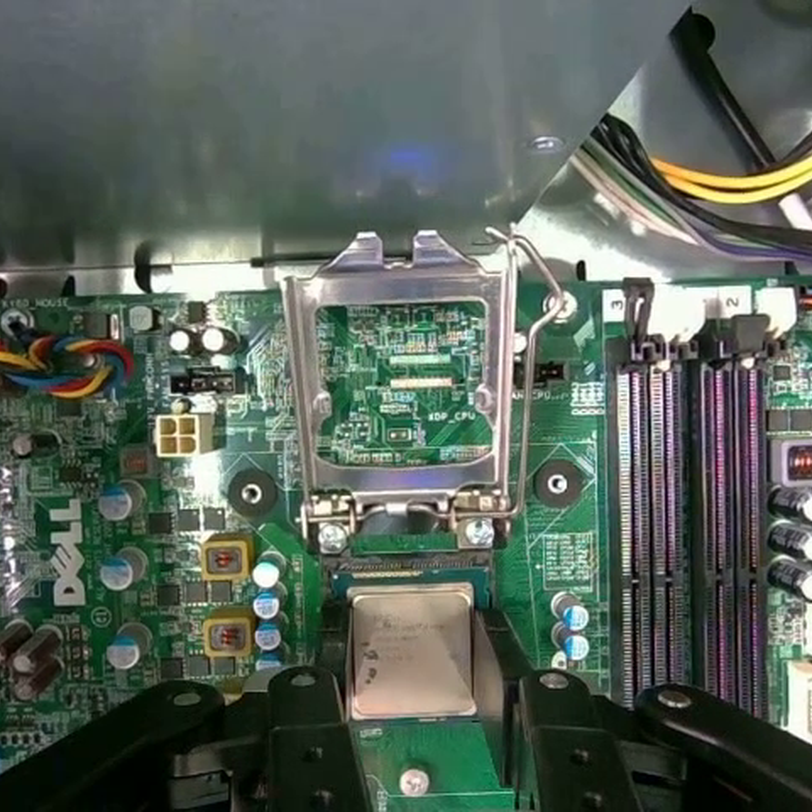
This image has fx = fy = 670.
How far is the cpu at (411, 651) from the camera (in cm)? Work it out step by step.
Actual size: about 3.2 cm
Endpoints: (410, 586), (412, 717)
Apparent size = sqrt((412 - 410)^2 + (717 - 586)^2) = 131 px
Depth = focal length * actual size / apparent size = 670 * 3.2 / 131 = 16.4 cm
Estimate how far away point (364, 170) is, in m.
0.105
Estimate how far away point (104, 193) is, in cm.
11.2
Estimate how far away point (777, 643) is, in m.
0.169
